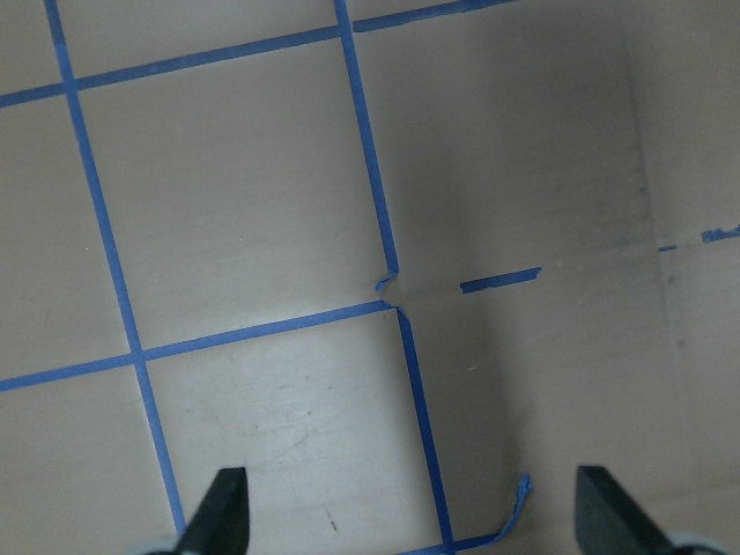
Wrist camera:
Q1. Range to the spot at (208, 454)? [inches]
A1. The depth is 19 in.

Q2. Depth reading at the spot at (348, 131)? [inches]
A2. Depth: 19 in.

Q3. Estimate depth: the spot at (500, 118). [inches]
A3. 19 in, roughly.

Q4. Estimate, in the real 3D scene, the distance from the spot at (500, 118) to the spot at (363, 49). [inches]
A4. That's roughly 5 in.

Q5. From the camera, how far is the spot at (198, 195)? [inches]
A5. Roughly 19 in.

